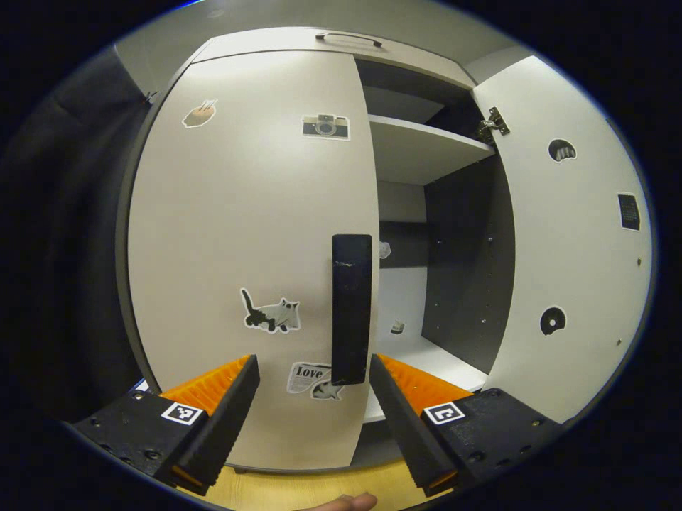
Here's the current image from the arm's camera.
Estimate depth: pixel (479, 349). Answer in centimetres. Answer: Approximately 32.6 centimetres.
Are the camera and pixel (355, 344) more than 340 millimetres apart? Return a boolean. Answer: False
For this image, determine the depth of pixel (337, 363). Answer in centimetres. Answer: Approximately 16.2 centimetres.
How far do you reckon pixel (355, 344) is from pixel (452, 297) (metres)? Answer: Approximately 0.350 metres.
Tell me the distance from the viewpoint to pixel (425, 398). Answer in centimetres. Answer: Approximately 8.5 centimetres.
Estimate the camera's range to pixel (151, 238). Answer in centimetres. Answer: Approximately 15.3 centimetres.
